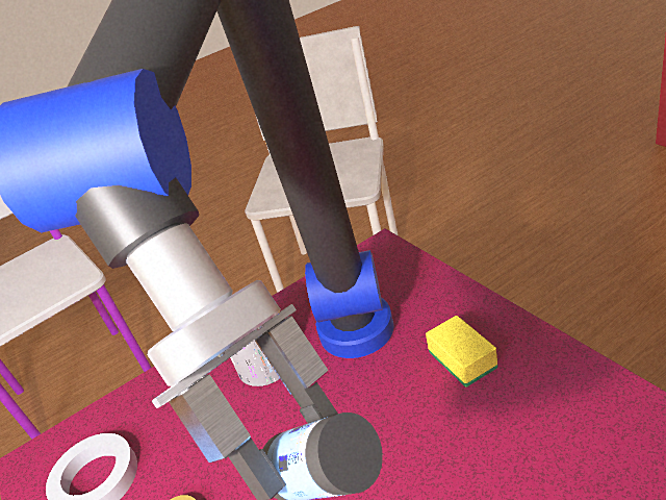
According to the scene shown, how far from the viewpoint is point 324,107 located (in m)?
2.104

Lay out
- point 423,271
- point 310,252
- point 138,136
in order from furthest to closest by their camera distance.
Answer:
1. point 423,271
2. point 310,252
3. point 138,136

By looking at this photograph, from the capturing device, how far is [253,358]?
2.803 ft

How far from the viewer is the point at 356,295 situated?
2.770ft

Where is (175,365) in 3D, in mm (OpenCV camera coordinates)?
(-95, 69, 363)

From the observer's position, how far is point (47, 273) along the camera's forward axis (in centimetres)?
190.5

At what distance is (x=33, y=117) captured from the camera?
0.367 meters

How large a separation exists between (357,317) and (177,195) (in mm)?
529

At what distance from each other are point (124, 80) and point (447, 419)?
585 millimetres

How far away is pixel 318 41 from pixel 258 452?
1.783 meters

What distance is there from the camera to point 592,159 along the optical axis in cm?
256.8

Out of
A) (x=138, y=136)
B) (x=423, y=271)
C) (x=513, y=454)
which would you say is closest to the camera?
(x=138, y=136)

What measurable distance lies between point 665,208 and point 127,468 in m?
2.088

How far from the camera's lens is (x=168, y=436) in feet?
2.810

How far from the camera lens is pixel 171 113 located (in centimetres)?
42.0

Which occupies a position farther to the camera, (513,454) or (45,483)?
(45,483)

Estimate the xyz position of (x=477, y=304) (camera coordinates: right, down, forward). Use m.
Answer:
(0.222, 0.084, 0.930)

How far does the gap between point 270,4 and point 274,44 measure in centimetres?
3.7

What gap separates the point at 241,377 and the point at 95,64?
590mm

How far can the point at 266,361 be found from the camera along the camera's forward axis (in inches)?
34.00

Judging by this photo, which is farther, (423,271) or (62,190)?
(423,271)

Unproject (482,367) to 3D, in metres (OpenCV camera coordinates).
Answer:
(0.199, 0.156, 0.804)
